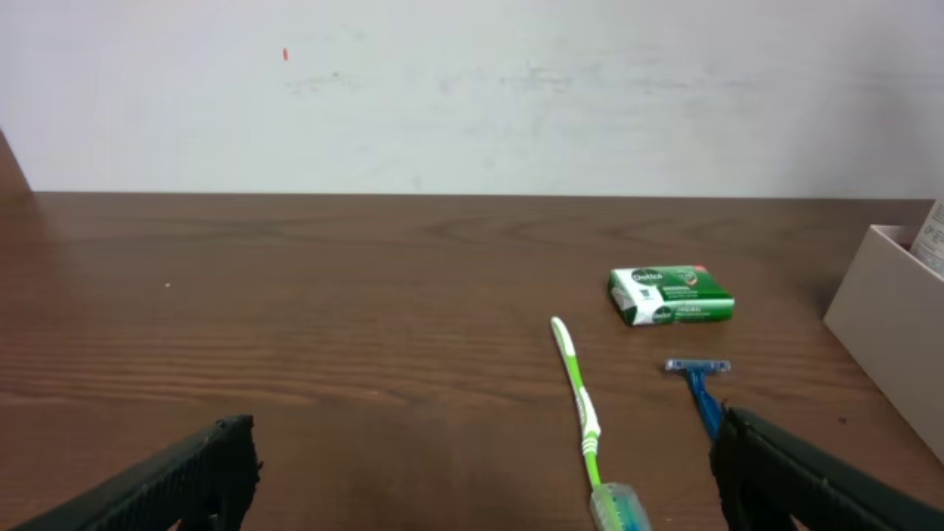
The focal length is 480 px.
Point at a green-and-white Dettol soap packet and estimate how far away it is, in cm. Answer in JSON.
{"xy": [664, 295], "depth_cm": 38.3}
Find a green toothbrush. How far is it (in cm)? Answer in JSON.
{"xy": [617, 494], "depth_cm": 25.3}
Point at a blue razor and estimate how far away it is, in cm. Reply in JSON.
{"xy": [696, 369], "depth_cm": 33.9}
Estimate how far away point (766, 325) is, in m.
0.398
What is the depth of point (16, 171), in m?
0.588
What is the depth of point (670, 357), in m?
0.362
